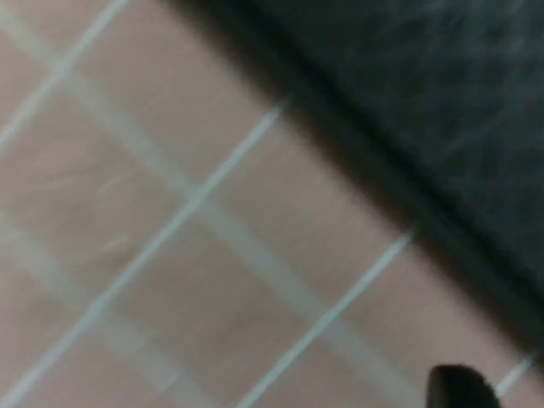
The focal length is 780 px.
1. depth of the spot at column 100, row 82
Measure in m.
0.210 meters
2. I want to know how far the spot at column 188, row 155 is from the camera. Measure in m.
0.212 meters
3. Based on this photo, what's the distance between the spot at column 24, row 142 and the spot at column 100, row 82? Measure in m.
0.026 meters
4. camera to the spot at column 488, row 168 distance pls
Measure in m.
0.208 meters
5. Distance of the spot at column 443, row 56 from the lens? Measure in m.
0.205 meters
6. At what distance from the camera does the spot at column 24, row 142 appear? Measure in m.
0.213 meters
